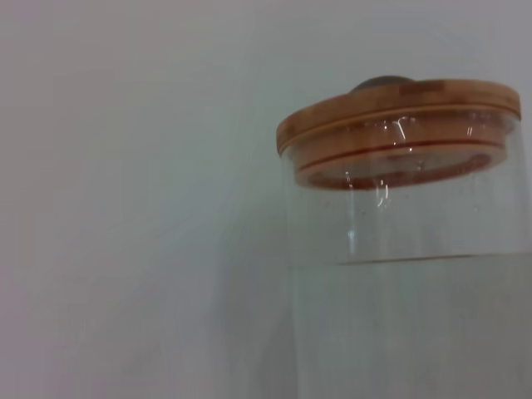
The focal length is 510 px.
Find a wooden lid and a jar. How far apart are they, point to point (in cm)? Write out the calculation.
Wooden lid: at (407, 97), depth: about 25.9 cm
Jar: at (405, 169), depth: about 29.2 cm
Difference in the image plane: about 3.6 cm
Depth difference = 29.2 - 25.9 = 3.3 cm
Distance = sqrt(difference in the image plane^2 + depth difference^2) = sqrt(3.6^2 + 3.3^2) = 4.9 cm
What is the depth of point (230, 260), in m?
0.413
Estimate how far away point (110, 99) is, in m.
0.429
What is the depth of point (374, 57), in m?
0.465
